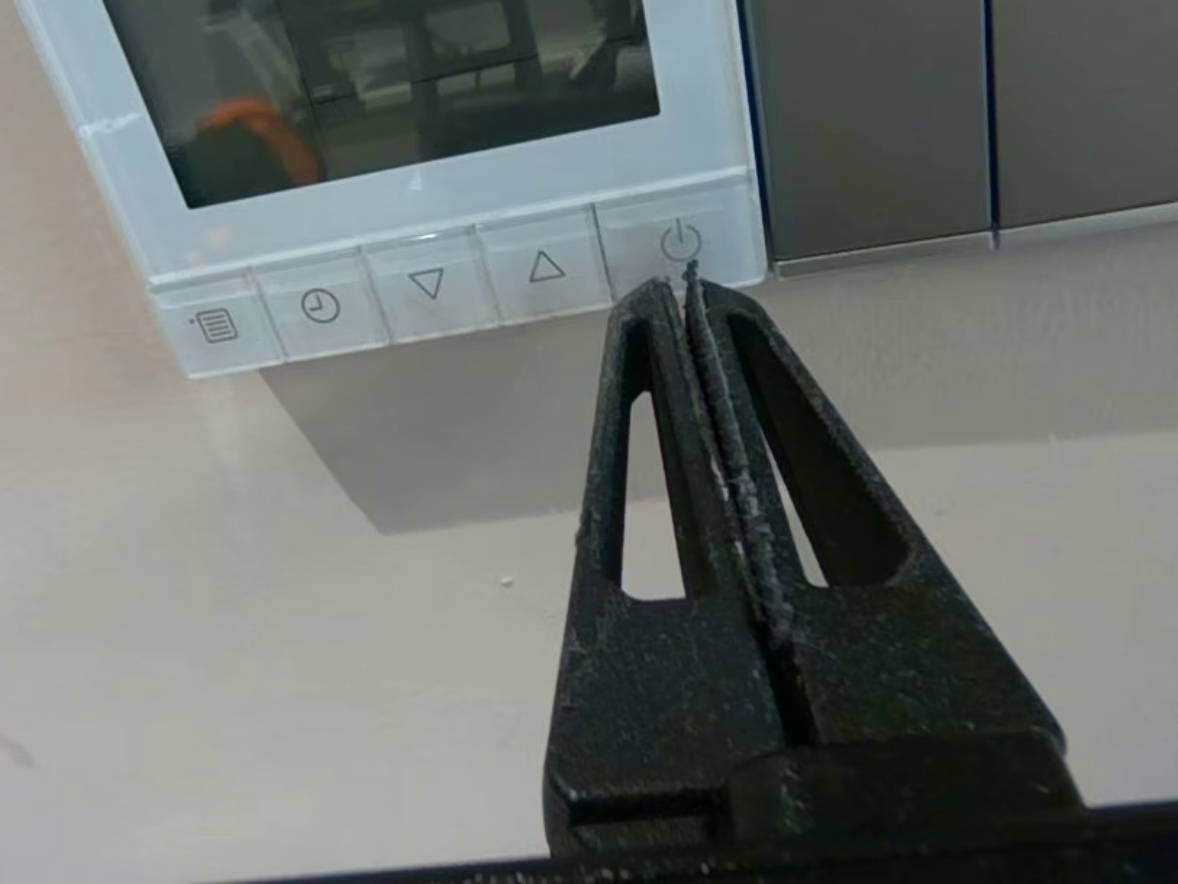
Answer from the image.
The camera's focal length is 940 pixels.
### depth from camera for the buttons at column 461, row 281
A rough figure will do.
0.12 meters

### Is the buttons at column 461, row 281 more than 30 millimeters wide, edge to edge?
no

